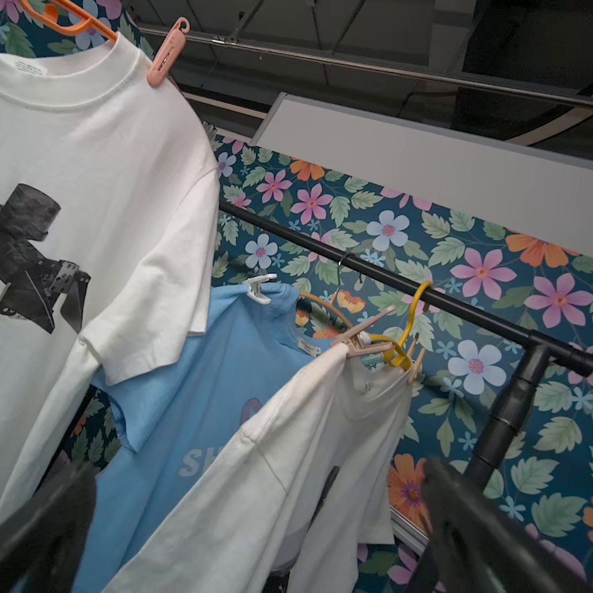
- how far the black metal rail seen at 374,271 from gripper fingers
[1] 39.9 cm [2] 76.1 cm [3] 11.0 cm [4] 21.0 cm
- [1]
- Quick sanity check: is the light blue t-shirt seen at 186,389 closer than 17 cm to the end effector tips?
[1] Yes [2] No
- [2]
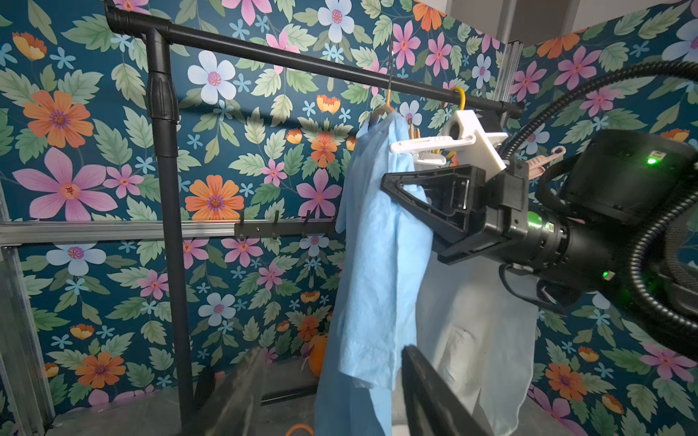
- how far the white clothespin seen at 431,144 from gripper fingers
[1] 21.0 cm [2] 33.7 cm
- [1]
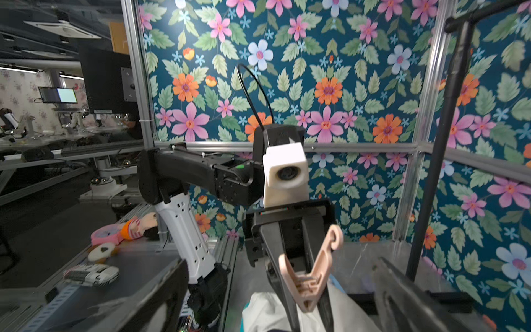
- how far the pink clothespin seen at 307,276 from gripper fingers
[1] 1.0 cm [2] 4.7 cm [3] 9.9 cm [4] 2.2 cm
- [2]
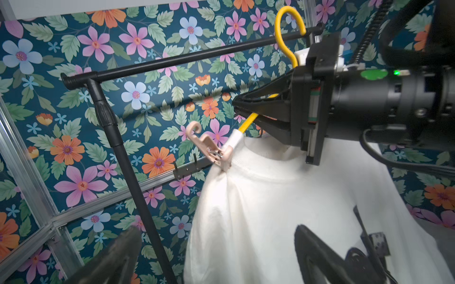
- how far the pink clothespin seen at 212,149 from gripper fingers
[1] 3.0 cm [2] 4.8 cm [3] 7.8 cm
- [3]
